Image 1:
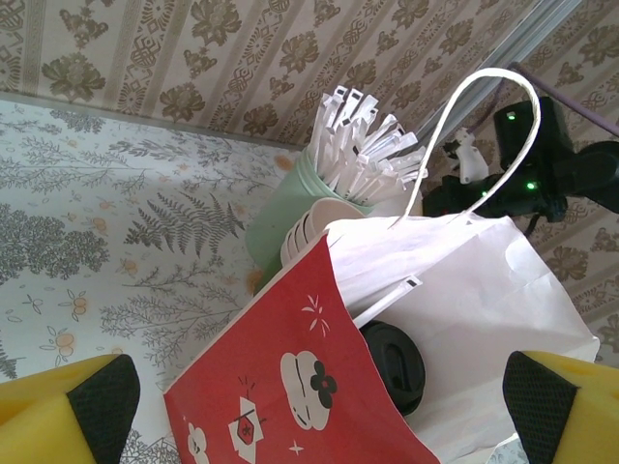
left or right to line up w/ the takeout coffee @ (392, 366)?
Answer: right
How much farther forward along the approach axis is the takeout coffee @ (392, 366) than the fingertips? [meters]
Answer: 0.177
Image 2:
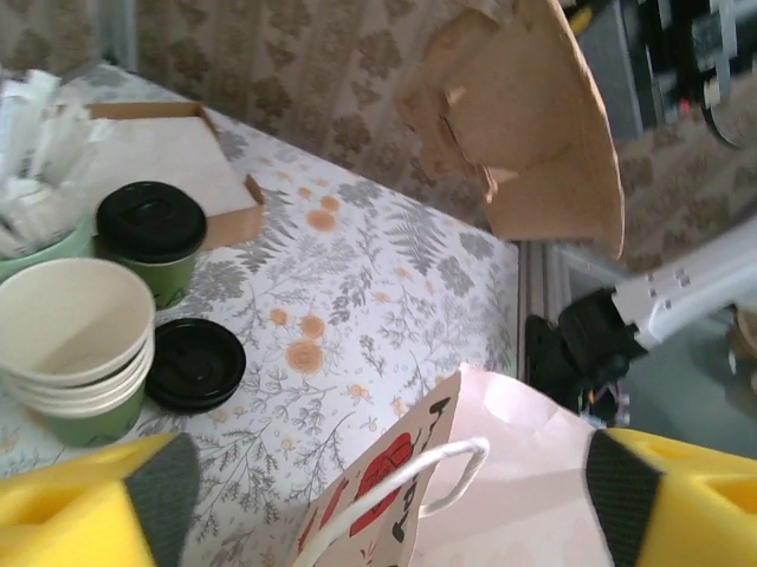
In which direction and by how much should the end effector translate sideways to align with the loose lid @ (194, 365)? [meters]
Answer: left: 0.177
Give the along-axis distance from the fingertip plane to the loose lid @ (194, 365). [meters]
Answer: 0.280
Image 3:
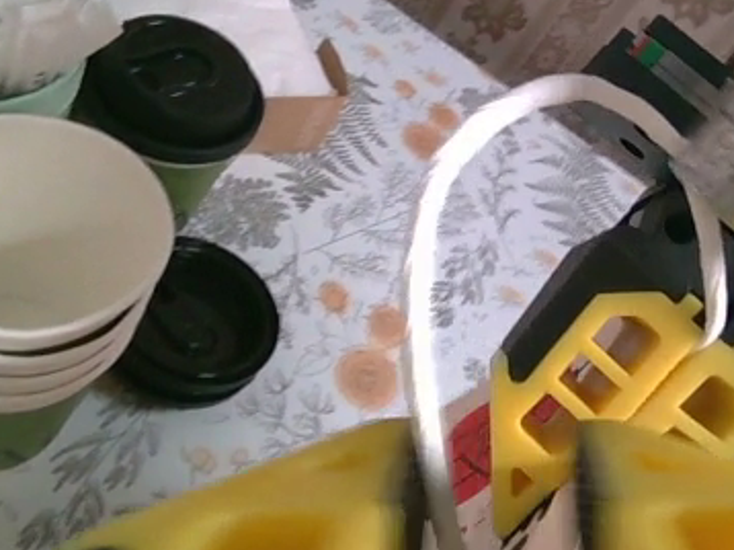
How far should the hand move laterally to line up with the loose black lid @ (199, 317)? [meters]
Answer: left: 0.154
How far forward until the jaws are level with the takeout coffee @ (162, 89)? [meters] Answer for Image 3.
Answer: 0.282
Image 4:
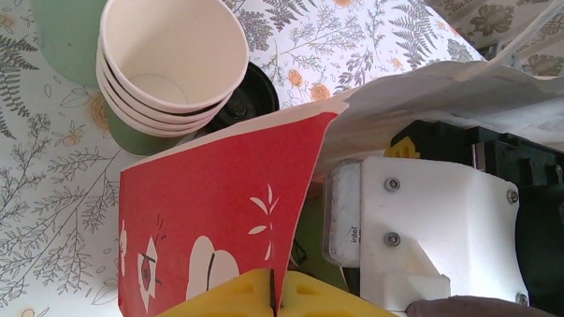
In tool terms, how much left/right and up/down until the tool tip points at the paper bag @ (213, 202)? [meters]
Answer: left: 0.020 and up: 0.003
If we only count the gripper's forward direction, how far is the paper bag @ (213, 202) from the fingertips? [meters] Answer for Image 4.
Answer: 0.036
